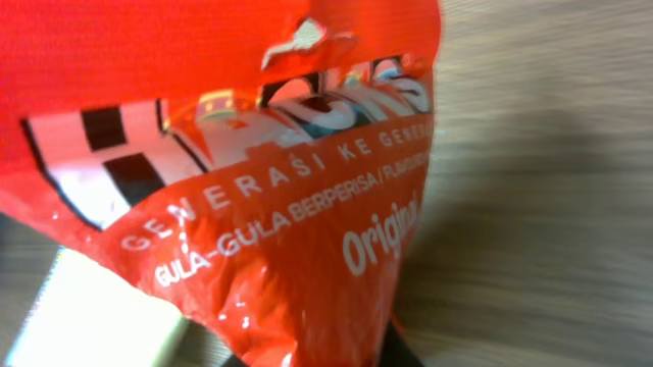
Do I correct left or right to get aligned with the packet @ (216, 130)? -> left
